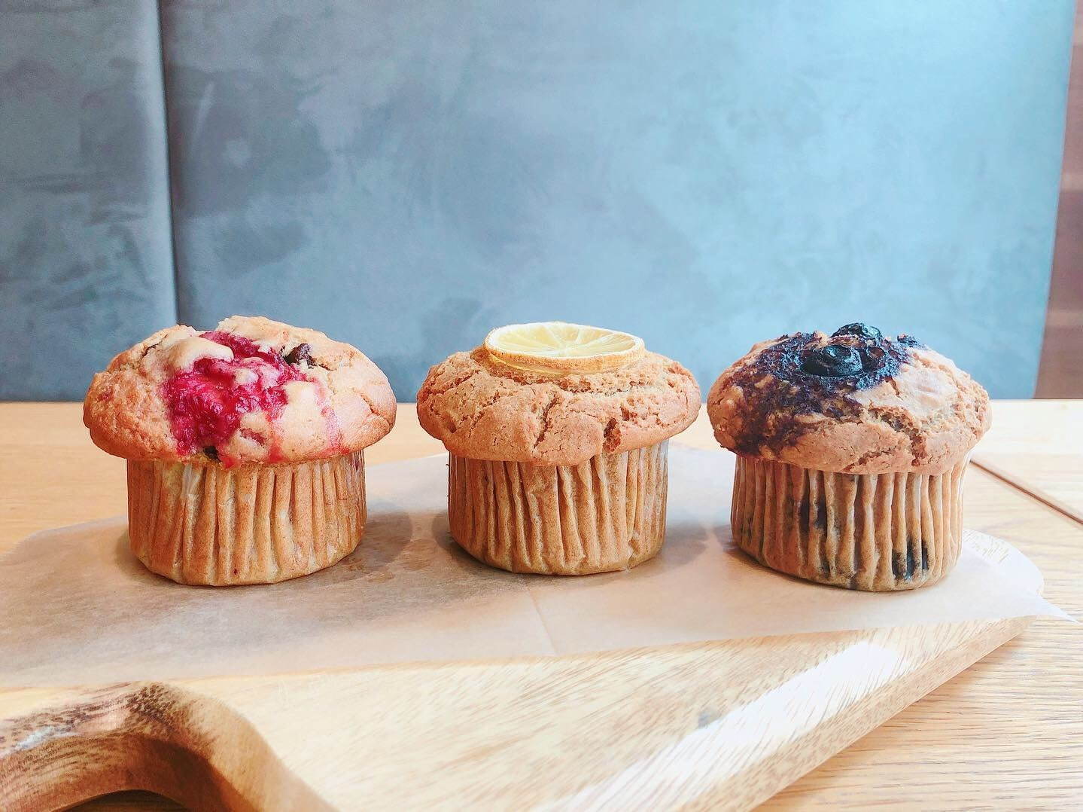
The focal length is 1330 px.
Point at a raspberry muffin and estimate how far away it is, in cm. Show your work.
Location: (241, 448)
Opposite edges: (90, 435), (363, 456)
Apparent size = √((363 - 90)² + (456 - 435)²) = 274 px
Real size ≈ 7.8 cm
Depth = focal length × real size / apparent size = 1330 × 7.8 / 274 = 37.9 cm
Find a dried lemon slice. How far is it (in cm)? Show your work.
Location: (562, 347)
Opposite edges: (485, 345), (644, 350)
Apparent size = √((644 - 485)² + (350 - 345)²) = 159 px
Real size ≈ 4.8 cm
Depth = focal length × real size / apparent size = 1330 × 4.8 / 159 = 40.2 cm
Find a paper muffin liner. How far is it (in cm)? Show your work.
Location: (244, 518)
Opposite edges: (128, 525), (364, 512)
Apparent size = √((364 - 128)² + (525 - 512)²) = 236 px
Real size ≈ 6.8 cm
Depth = focal length × real size / apparent size = 1330 × 6.8 / 236 = 38.3 cm
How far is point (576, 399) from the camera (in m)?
0.38
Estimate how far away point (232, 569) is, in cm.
38.2
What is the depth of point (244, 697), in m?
0.33
